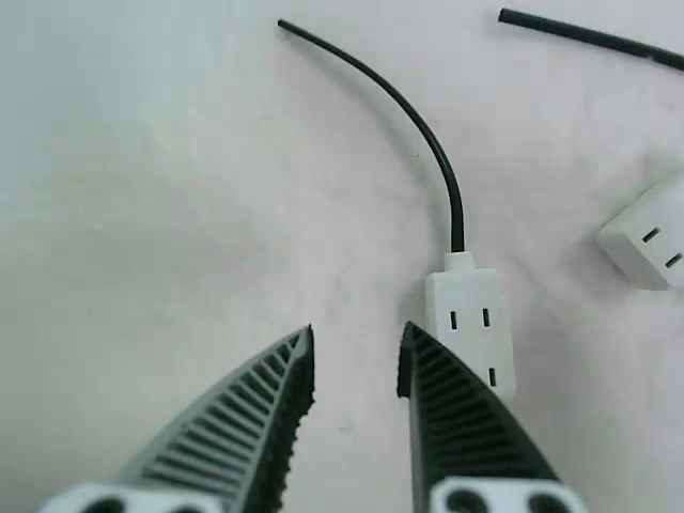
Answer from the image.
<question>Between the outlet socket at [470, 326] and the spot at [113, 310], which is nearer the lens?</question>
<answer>The outlet socket at [470, 326].</answer>
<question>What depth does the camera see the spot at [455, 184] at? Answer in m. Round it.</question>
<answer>0.19 m.</answer>
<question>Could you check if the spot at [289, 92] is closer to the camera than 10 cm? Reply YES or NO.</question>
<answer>NO.</answer>
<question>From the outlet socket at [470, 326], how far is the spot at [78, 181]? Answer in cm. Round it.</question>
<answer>18 cm.</answer>
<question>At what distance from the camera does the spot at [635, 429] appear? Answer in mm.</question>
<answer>190 mm.</answer>
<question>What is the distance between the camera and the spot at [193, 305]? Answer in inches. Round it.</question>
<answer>8 in.</answer>
